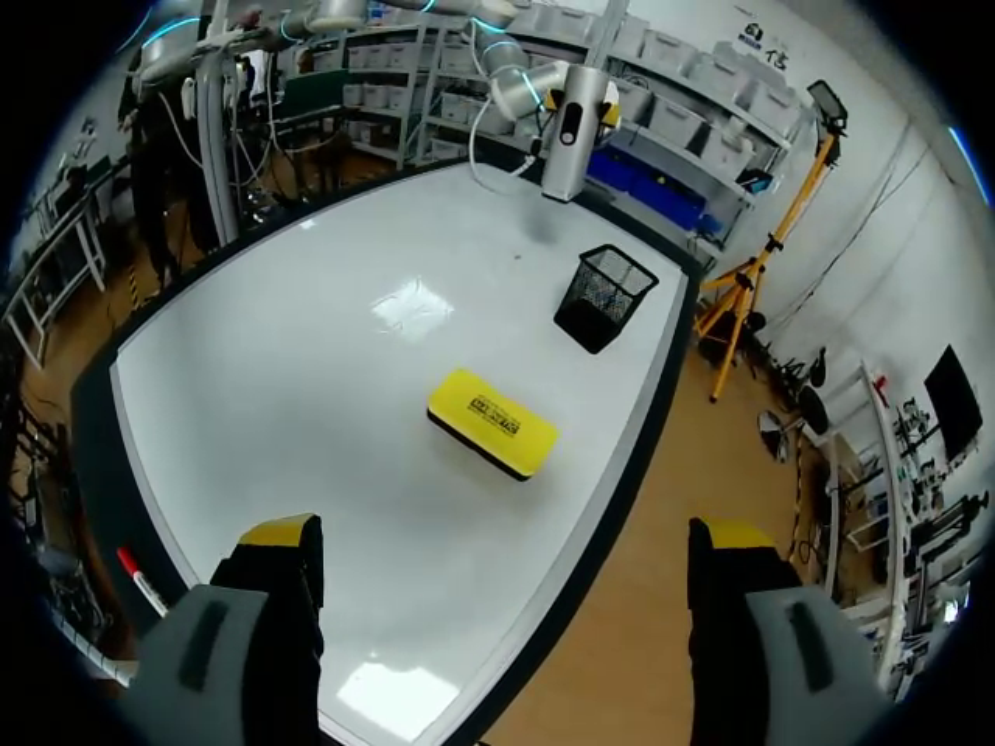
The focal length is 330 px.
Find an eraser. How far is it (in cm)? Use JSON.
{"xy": [492, 423], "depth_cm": 26.7}
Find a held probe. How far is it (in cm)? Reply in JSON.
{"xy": [566, 146], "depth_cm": 30.9}
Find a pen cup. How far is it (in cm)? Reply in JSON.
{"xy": [605, 297], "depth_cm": 33.0}
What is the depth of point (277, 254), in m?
0.363
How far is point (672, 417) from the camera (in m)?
1.423
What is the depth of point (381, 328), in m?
0.329
